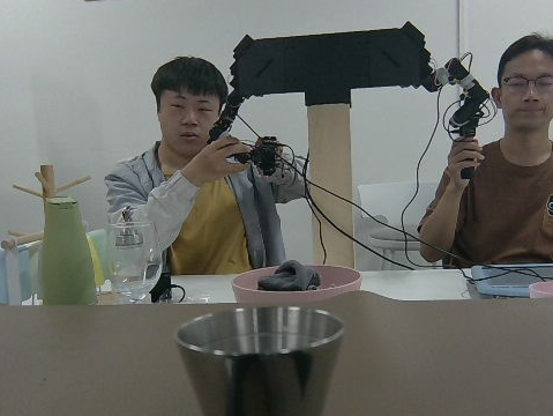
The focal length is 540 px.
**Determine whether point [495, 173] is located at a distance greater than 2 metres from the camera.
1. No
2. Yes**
1

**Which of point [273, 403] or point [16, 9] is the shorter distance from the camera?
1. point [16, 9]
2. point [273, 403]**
2

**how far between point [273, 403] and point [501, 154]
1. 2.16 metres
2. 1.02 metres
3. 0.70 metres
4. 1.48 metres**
4

